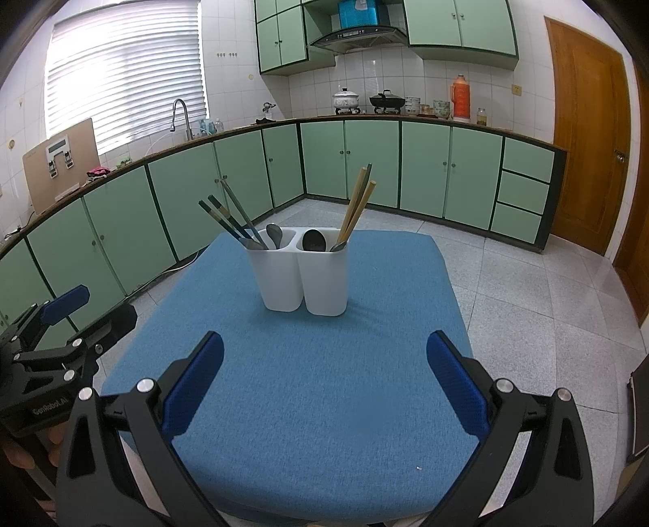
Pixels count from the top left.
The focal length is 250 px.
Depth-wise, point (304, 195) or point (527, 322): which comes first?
point (527, 322)
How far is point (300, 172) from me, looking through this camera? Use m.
2.18
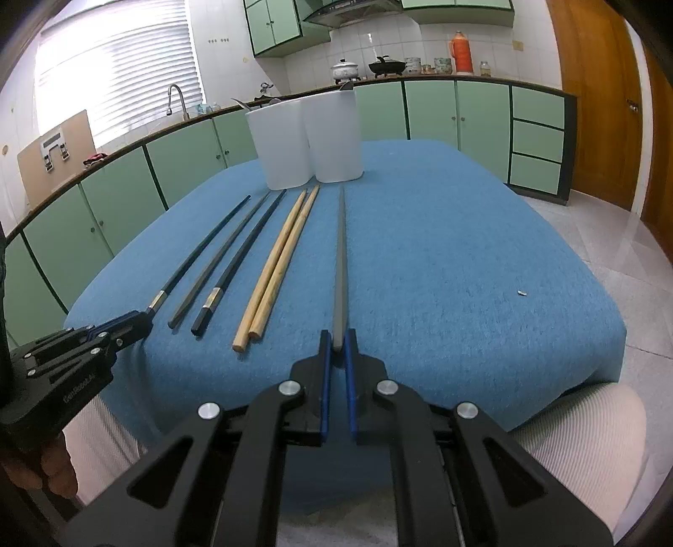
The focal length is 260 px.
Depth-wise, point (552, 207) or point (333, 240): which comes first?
point (333, 240)
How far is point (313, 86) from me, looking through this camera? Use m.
2.15
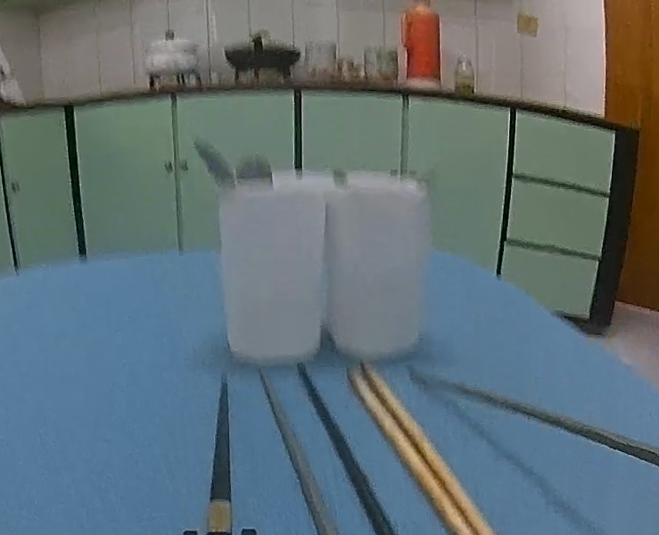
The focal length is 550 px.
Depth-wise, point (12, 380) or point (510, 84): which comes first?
point (12, 380)
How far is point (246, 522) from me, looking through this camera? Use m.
0.22
